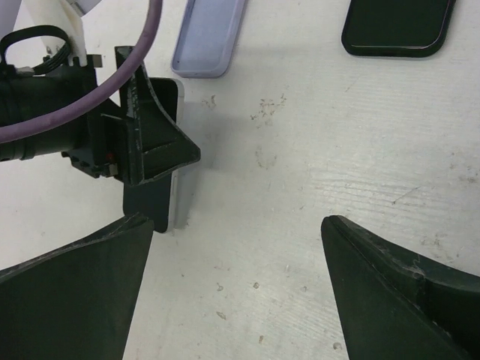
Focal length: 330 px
left or right for the case
[A] left
[B] right

A

Give the straight-line distance between the phone and the tool tip.
[A] 304 millimeters
[B] 198 millimeters

B

How far in front of the end effector tip, along its axis, is the case?
[A] 2229 millimeters
[B] 260 millimeters
[C] 1089 millimeters
[D] 532 millimeters

B

